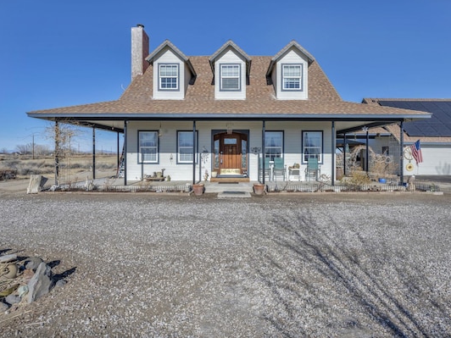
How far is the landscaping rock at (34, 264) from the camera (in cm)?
408.2
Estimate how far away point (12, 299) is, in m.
3.113
